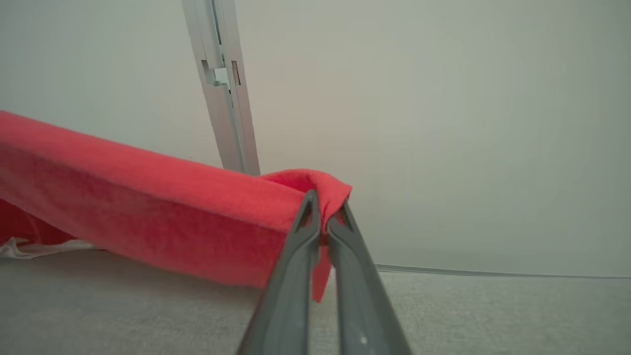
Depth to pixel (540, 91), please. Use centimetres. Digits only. 33.1
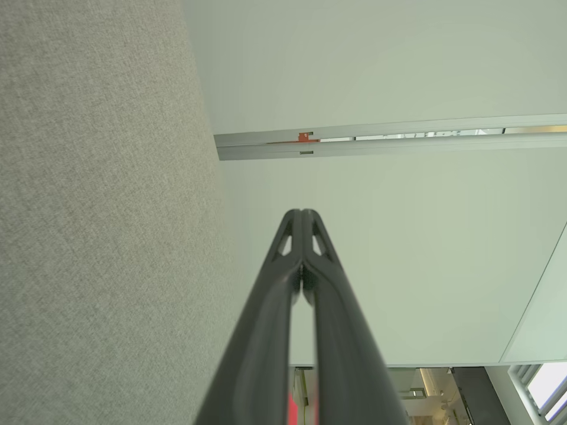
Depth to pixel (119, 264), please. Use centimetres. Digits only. 20.8
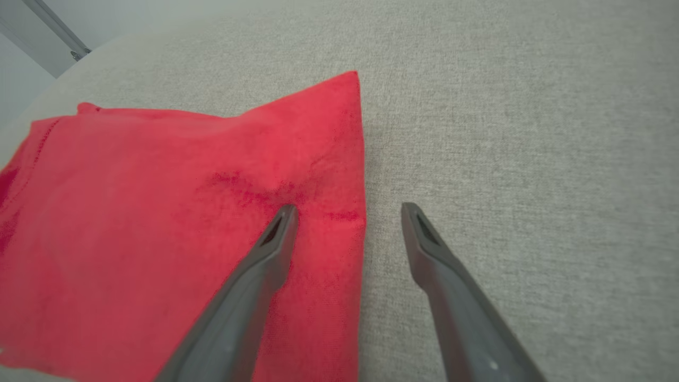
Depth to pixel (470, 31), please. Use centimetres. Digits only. 18.6
